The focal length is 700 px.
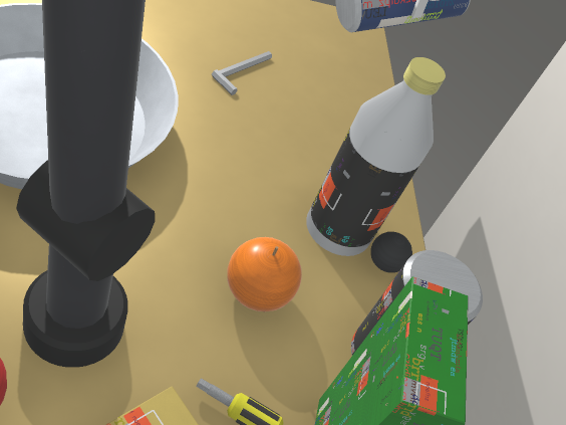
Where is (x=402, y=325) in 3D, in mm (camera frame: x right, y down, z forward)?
(73, 68, 426)

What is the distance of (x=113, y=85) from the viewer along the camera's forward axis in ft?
1.11

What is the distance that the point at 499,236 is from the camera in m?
1.12

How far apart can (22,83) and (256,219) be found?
27.2 centimetres

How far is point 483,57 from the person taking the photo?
2684mm

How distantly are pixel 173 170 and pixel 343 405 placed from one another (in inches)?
11.95

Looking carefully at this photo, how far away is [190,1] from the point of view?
0.87 meters

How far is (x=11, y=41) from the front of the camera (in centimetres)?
71.8

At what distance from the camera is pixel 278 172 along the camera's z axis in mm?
730

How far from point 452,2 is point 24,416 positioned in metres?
0.55

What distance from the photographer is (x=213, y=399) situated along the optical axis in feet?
1.82

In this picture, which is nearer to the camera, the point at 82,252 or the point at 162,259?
the point at 82,252

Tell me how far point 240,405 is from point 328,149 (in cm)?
33.2

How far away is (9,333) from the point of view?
0.54m

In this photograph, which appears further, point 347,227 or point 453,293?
point 347,227

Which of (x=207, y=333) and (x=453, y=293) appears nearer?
(x=453, y=293)

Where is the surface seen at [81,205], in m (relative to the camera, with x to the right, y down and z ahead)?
(-0.117, -0.004, 0.408)

